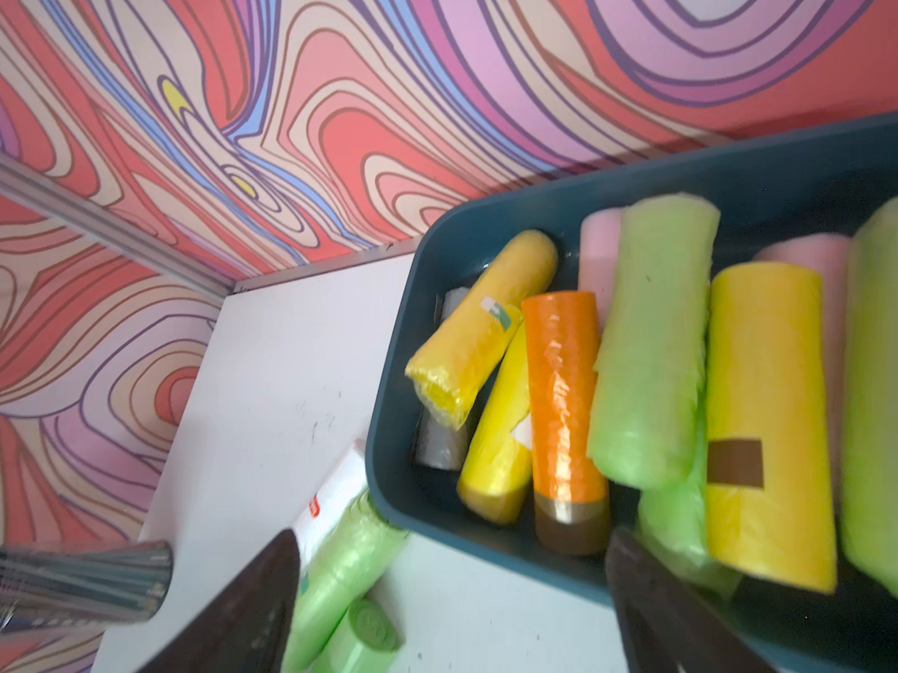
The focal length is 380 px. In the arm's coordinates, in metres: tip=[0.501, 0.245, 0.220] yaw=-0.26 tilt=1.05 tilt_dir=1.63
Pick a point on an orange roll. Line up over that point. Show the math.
Orange roll: pixel (572, 517)
Spot straight below the gripper: (588, 558)
Gap right in the picture ≈ -0.004 m
Gap up in the picture ≈ 0.021 m
Picture right, in the arm's axes = (cos(yaw), sin(yaw)) = (cos(-0.26), sin(-0.26)) = (0.966, -0.257)
Picture up, in the arm's axes = (-sin(yaw), cos(yaw)) = (0.257, 0.966)
Move = gap right × picture right + gap up × picture up = -0.004 × (0.966, -0.257) + 0.021 × (0.257, 0.966) = (0.002, 0.021) m
New position = tip + move = (0.501, 0.245) + (0.002, 0.021) = (0.503, 0.266) m
Distance to move = √(0.002² + 0.021²) = 0.021 m
Lined up before the move (within 0.02 m)? 0.021 ≥ 0.02, so no
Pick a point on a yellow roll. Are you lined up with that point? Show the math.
Yellow roll: pixel (770, 529)
Spot straight below the gripper: (588, 558)
Gap right in the picture ≈ 0.084 m
Gap up in the picture ≈ 0.010 m
Picture right, in the arm's axes = (cos(yaw), sin(yaw)) = (cos(-0.26), sin(-0.26)) = (0.966, -0.257)
Picture up, in the arm's axes = (-sin(yaw), cos(yaw)) = (0.257, 0.966)
Move = gap right × picture right + gap up × picture up = 0.084 × (0.966, -0.257) + 0.010 × (0.257, 0.966) = (0.084, -0.012) m
New position = tip + move = (0.501, 0.245) + (0.084, -0.012) = (0.585, 0.233) m
Distance to move = √(0.084² + (-0.012)²) = 0.085 m
Lined up (within 0.02 m)? 0.085 ≥ 0.02, so no
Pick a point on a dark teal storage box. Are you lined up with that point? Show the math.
Dark teal storage box: pixel (797, 183)
Spot straight below the gripper: (588, 558)
Gap right in the picture ≈ 0.160 m
Gap up in the picture ≈ 0.191 m
Picture right, in the arm's axes = (cos(yaw), sin(yaw)) = (cos(-0.26), sin(-0.26)) = (0.966, -0.257)
Picture up, in the arm's axes = (-sin(yaw), cos(yaw)) = (0.257, 0.966)
Move = gap right × picture right + gap up × picture up = 0.160 × (0.966, -0.257) + 0.191 × (0.257, 0.966) = (0.204, 0.143) m
New position = tip + move = (0.501, 0.245) + (0.204, 0.143) = (0.705, 0.388) m
Distance to move = √(0.204² + 0.143²) = 0.249 m
Lined up (within 0.02 m)? 0.249 ≥ 0.02, so no
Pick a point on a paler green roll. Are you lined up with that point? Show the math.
Paler green roll: pixel (651, 358)
Spot straight below the gripper: (588, 558)
Gap right in the picture ≈ 0.057 m
Gap up in the picture ≈ 0.086 m
Picture right, in the arm's axes = (cos(yaw), sin(yaw)) = (cos(-0.26), sin(-0.26)) = (0.966, -0.257)
Picture up, in the arm's axes = (-sin(yaw), cos(yaw)) = (0.257, 0.966)
Move = gap right × picture right + gap up × picture up = 0.057 × (0.966, -0.257) + 0.086 × (0.257, 0.966) = (0.077, 0.068) m
New position = tip + move = (0.501, 0.245) + (0.077, 0.068) = (0.578, 0.313) m
Distance to move = √(0.077² + 0.068²) = 0.103 m
Lined up (within 0.02 m)? 0.103 ≥ 0.02, so no
